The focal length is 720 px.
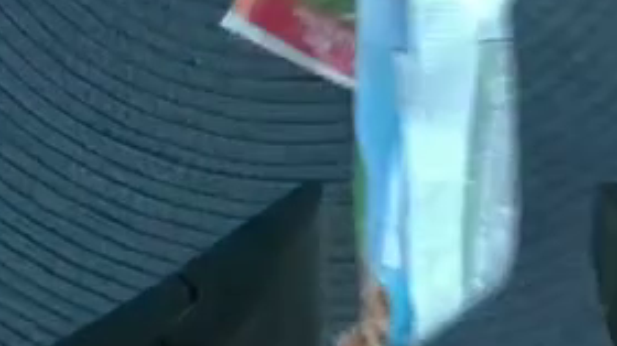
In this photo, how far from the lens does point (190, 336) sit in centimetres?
6.5

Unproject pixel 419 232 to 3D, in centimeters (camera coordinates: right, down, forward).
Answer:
(2.2, 1.1, 14.0)

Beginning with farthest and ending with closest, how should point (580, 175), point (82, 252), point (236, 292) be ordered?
point (82, 252) > point (580, 175) > point (236, 292)

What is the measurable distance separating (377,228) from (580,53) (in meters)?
0.06

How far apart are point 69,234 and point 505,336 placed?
0.11m

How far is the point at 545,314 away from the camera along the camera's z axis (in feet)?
0.57

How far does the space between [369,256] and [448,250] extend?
0.02 metres

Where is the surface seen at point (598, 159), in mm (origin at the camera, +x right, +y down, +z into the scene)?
(68, -3, 162)

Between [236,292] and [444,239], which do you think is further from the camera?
[444,239]

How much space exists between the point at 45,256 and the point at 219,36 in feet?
0.25

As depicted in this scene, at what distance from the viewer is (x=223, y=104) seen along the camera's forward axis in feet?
0.59

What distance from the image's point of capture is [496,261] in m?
0.15

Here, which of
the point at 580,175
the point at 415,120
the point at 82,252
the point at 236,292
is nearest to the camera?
the point at 236,292

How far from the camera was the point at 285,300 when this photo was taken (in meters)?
0.08

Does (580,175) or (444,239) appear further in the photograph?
(580,175)

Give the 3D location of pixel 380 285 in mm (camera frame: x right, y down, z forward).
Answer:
(15, 22, 147)

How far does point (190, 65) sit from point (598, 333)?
4.68 inches

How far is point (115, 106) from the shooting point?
0.609 ft

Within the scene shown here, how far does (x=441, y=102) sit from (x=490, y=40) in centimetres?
1.4

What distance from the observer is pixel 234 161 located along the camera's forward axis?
182 mm

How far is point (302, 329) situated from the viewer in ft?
0.30

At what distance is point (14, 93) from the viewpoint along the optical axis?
19.2cm

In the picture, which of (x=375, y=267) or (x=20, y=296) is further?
(x=20, y=296)
